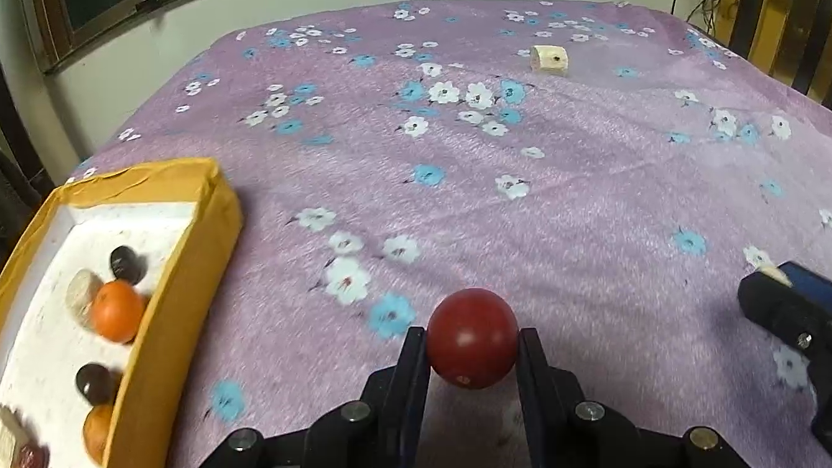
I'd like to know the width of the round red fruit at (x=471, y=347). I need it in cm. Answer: 2.5
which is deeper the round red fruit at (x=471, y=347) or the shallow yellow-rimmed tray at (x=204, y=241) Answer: shallow yellow-rimmed tray
